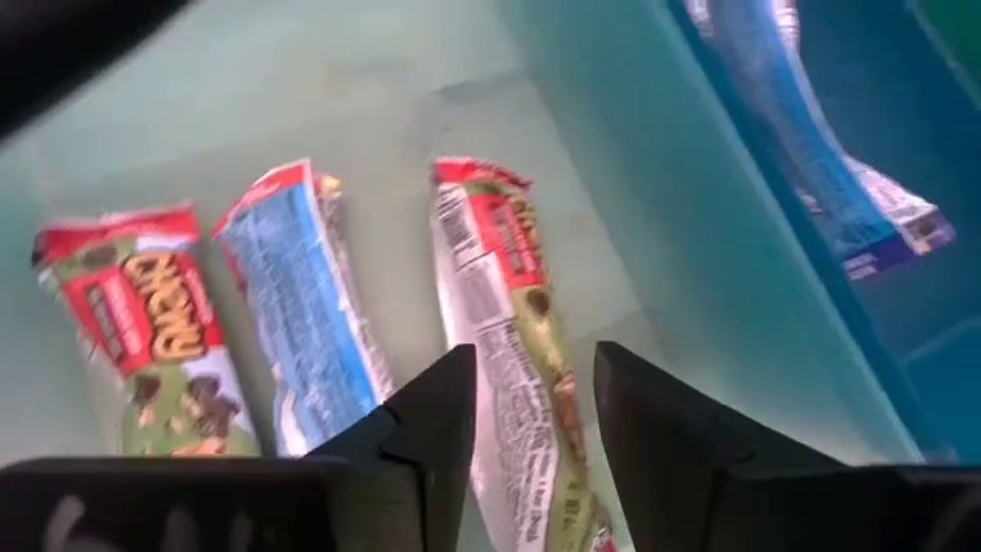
The gap from the gripper tips to the granola bar at (506, 328) is around 2.2cm.
